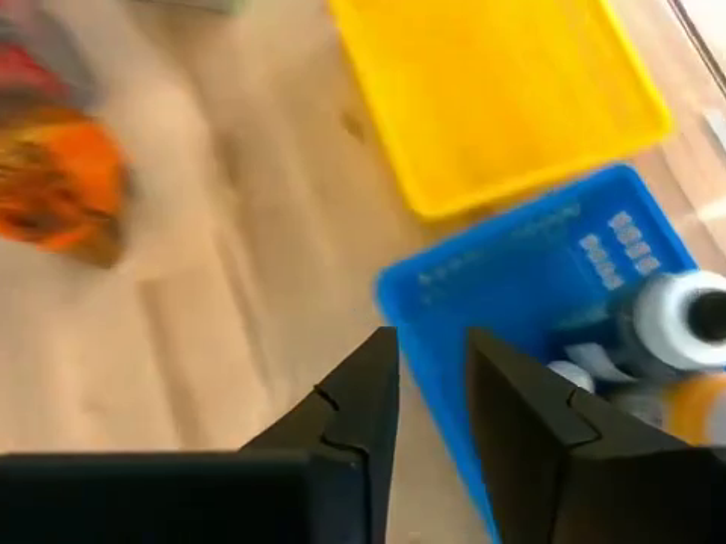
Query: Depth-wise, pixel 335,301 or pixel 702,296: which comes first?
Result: Pixel 702,296.
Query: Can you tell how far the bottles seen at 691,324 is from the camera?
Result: 5.1 inches.
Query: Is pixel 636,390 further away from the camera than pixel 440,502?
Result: No.
